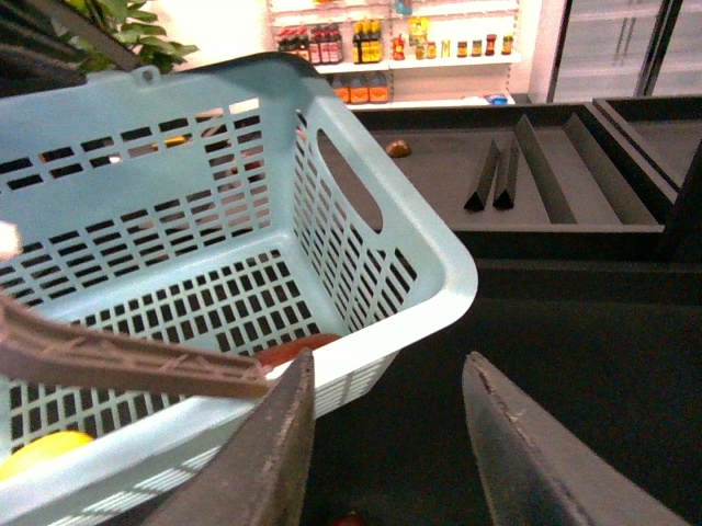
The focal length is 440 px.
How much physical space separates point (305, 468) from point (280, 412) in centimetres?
3.0

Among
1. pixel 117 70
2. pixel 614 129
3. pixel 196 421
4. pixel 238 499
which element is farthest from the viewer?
pixel 614 129

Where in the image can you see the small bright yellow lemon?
(44, 450)

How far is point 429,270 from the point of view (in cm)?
24.8

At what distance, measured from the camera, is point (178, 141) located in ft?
1.282

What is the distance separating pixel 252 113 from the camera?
0.391 metres

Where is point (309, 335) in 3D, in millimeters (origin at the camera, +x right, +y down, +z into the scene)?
(-36, 59, 383)

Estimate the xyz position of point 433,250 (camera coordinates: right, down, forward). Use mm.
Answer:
(46, -10, 242)

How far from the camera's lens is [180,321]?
16.92 inches

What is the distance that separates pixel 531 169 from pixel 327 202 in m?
0.969

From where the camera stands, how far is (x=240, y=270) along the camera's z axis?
0.476 meters

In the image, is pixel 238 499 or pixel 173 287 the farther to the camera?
pixel 173 287

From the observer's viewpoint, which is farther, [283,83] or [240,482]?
[283,83]

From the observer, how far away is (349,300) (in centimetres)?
38.3

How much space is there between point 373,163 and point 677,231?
69.4 centimetres

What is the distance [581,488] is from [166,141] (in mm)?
403

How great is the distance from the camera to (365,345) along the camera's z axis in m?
0.192

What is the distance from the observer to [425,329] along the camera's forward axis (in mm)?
202
